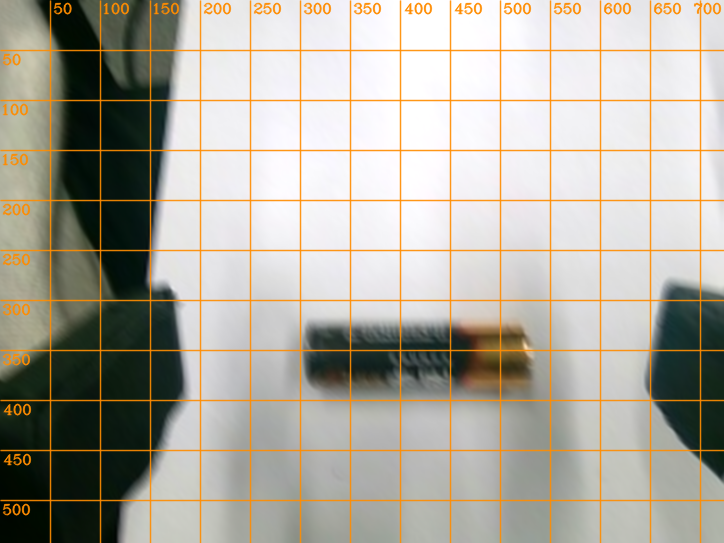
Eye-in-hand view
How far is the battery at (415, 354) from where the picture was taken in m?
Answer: 0.107m.
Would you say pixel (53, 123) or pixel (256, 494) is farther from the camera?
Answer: Pixel (53, 123) is further.
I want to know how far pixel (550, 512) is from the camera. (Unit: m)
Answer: It's roughly 0.111m from the lens.
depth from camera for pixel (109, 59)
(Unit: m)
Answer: I'd estimate 0.898m.
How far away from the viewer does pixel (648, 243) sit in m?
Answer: 0.125m, roughly.
